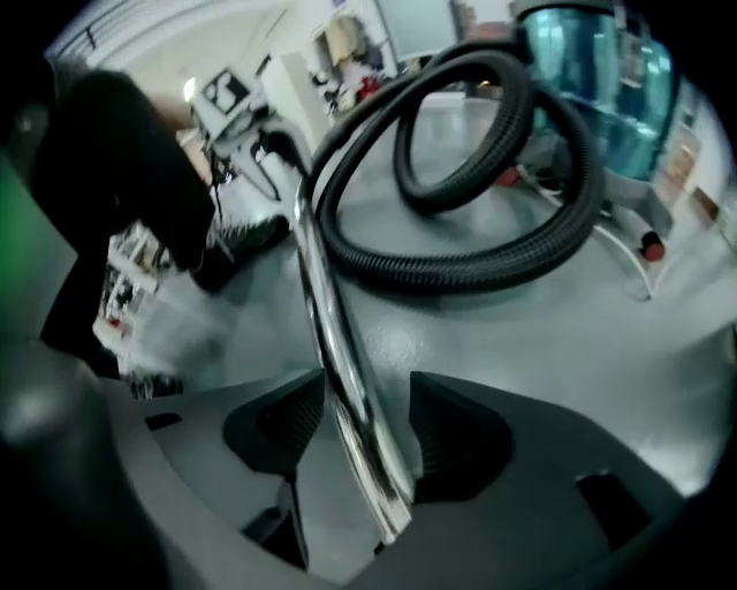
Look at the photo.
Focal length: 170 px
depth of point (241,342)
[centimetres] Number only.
22.3
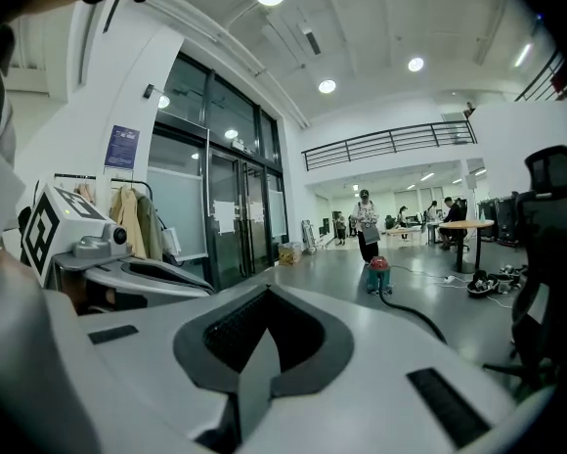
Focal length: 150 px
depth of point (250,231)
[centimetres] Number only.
302.4
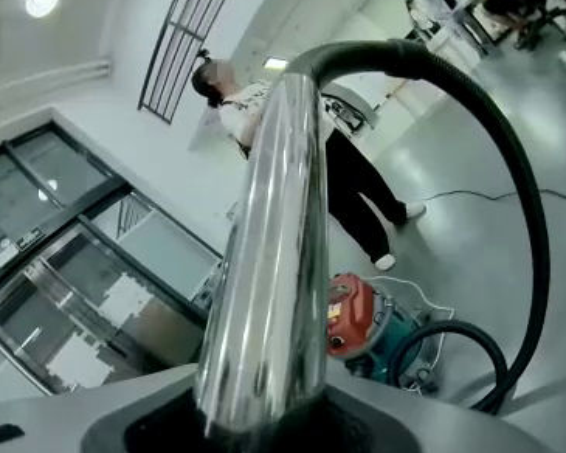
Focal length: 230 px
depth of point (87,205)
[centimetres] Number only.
249.8
